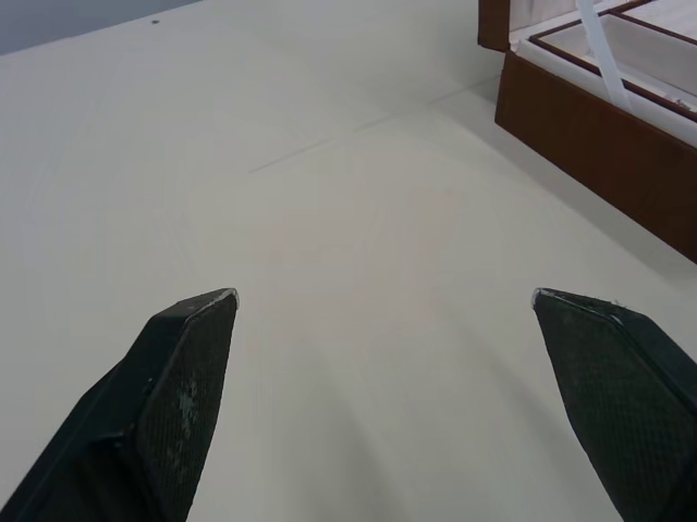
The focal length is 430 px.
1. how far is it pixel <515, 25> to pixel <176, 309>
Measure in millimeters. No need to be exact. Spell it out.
two hundred ninety-three millimetres
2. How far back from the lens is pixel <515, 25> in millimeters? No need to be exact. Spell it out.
two hundred seventy-eight millimetres
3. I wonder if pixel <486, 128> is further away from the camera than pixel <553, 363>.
yes
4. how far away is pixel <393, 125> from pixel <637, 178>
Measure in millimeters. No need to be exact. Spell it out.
one hundred sixty-three millimetres
